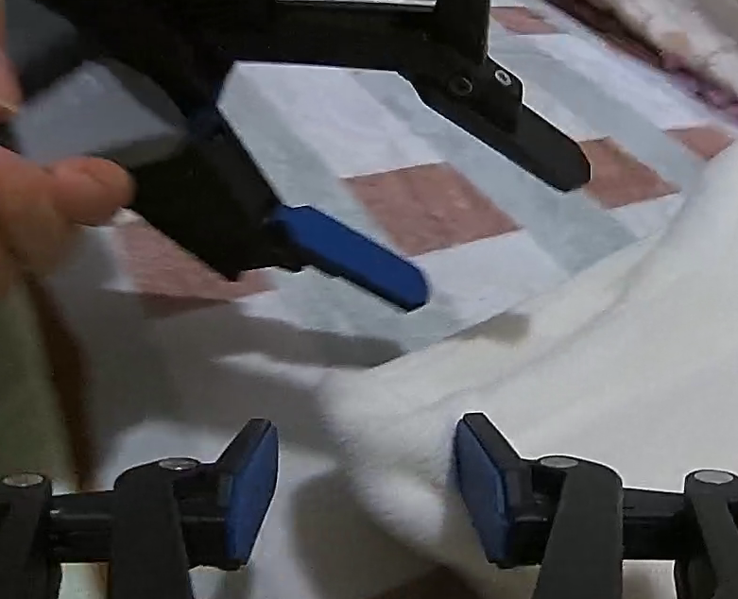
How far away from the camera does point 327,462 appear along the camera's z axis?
0.762 feet

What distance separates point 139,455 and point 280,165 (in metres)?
0.193

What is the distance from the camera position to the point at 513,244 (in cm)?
34.0

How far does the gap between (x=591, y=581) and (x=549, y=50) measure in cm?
56.6

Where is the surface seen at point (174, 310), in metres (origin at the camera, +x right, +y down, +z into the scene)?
(-0.078, 0.005, 0.276)

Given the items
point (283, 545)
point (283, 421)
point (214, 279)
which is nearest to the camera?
point (283, 545)

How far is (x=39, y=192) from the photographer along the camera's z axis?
0.138m

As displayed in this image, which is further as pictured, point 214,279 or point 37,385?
point 214,279

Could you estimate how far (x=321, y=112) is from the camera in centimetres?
41.9

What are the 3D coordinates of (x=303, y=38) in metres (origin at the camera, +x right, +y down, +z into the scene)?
(-0.015, -0.062, 0.158)

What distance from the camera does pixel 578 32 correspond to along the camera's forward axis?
610 millimetres

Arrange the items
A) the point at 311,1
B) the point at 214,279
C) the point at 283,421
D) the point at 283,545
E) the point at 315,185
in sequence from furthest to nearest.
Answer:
the point at 315,185 > the point at 214,279 > the point at 283,421 > the point at 283,545 > the point at 311,1

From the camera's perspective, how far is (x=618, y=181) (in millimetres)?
406

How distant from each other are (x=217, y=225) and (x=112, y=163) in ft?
0.237

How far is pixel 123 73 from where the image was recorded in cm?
16.1

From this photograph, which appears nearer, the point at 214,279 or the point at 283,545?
the point at 283,545

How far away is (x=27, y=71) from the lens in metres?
0.145

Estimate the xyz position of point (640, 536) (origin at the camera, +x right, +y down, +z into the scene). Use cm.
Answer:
(3.9, 3.5, 9.3)

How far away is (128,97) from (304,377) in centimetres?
13.1

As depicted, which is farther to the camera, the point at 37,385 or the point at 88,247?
the point at 88,247

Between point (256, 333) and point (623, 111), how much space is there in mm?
351

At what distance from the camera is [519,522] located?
9.6cm
